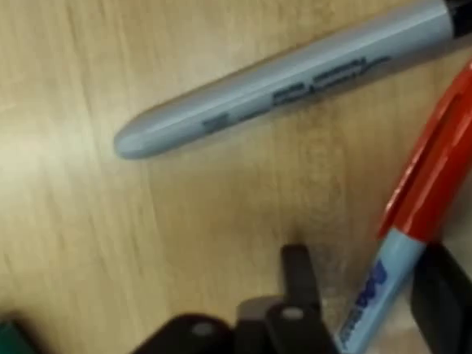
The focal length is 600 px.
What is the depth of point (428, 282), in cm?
15.5
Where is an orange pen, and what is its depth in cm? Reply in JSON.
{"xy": [423, 209], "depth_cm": 15.1}
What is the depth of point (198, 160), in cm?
15.8
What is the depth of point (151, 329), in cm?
17.7
